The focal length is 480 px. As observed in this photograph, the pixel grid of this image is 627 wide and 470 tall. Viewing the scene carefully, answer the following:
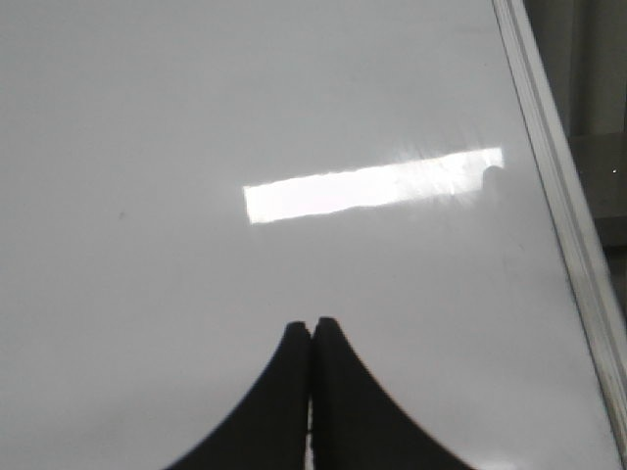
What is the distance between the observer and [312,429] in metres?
0.10

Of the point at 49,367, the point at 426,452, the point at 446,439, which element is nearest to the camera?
the point at 426,452

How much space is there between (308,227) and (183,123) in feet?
0.38

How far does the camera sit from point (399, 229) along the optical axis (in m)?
0.27

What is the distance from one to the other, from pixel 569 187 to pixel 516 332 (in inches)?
3.56

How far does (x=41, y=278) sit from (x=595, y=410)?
29.8 centimetres

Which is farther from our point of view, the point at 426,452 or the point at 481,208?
the point at 481,208

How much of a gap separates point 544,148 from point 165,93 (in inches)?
9.70

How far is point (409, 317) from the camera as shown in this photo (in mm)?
249

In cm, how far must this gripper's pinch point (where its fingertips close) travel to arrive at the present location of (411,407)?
13.3

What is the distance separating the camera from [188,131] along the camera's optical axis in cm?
31.5

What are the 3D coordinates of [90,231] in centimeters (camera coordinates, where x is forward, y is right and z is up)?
(29.1, -13.6, -0.4)

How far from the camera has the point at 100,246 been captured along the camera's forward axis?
0.29 meters

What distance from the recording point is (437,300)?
0.827 ft

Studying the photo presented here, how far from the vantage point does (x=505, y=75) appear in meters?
0.31

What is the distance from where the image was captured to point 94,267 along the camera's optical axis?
280mm

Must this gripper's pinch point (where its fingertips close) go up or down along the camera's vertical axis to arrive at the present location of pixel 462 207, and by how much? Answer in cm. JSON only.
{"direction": "up", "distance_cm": 4.2}

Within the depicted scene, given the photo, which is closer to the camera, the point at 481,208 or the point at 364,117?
the point at 481,208

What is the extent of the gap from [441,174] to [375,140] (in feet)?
0.15

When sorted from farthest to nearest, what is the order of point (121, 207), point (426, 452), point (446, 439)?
1. point (121, 207)
2. point (446, 439)
3. point (426, 452)

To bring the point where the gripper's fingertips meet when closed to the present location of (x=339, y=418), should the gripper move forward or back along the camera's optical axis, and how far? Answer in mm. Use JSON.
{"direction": "back", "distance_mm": 43}

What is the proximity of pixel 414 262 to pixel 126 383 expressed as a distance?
16.4cm

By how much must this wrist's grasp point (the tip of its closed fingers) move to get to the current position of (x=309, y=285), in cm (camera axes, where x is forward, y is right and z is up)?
(14.6, -0.5, -0.2)

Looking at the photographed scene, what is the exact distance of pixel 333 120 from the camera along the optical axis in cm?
30.8

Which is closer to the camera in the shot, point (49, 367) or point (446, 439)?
point (446, 439)

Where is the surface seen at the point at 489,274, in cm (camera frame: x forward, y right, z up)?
(25.5, 9.1, -2.6)

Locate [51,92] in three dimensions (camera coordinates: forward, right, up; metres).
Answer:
(0.340, -0.187, 0.093)
